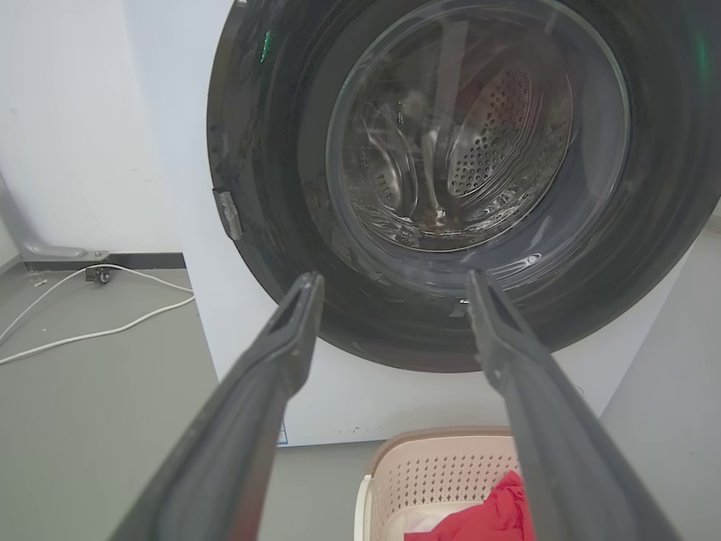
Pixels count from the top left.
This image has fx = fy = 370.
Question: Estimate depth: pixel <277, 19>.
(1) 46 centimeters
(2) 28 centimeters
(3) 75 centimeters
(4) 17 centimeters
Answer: 2

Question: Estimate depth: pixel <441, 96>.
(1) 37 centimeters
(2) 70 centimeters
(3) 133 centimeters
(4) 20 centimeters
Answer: 1

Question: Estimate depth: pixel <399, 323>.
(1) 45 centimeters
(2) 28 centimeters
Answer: 1

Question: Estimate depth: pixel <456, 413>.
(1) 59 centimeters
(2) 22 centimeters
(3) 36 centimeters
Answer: 1

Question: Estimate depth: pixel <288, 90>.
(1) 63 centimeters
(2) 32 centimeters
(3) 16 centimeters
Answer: 2

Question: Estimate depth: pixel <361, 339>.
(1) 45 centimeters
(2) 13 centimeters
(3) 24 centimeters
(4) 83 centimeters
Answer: 1

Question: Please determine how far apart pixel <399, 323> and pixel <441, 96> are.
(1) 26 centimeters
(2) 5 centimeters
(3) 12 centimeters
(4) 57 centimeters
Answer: 1

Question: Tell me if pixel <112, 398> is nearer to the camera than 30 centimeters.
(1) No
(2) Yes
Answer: 1

